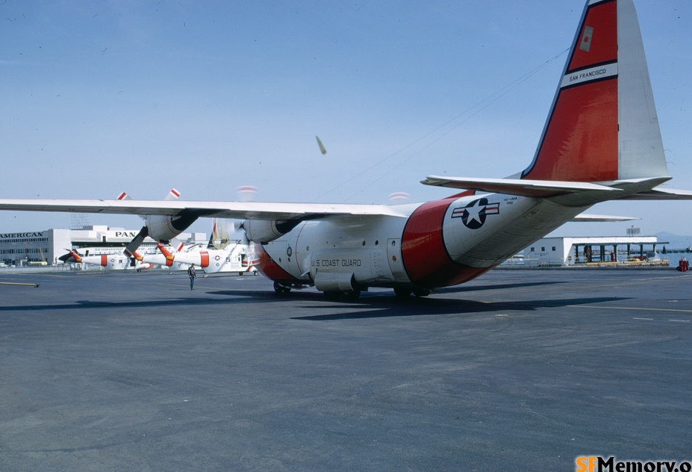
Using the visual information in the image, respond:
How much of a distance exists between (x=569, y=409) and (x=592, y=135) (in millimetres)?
10476

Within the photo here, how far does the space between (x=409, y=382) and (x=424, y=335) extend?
4594mm

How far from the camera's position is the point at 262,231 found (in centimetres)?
2367

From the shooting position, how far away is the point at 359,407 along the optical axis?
665cm

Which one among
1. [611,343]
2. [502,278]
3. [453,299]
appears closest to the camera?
[611,343]

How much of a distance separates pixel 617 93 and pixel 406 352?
28.9 feet

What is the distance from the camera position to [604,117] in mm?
14695

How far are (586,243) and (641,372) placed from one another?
233 ft

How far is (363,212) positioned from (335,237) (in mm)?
2184

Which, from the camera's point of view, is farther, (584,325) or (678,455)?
(584,325)

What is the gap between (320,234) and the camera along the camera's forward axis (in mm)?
23829

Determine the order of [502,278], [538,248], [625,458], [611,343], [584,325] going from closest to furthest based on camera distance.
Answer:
1. [625,458]
2. [611,343]
3. [584,325]
4. [502,278]
5. [538,248]

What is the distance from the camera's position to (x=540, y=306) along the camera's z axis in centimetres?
1849

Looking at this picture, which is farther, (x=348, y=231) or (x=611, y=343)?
(x=348, y=231)

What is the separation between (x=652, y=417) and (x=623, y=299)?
1566 cm

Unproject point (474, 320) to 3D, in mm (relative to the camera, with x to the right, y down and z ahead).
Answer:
(3286, 2171, 14998)

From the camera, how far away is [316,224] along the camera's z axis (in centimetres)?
2460

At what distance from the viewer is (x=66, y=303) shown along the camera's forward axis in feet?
79.7

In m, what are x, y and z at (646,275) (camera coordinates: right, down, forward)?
(20.00, 2.61, 38.86)

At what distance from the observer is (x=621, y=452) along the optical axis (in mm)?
4989

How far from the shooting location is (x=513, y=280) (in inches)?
1393

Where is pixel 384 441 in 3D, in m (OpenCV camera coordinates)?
(0.36, 1.91, 5.42)
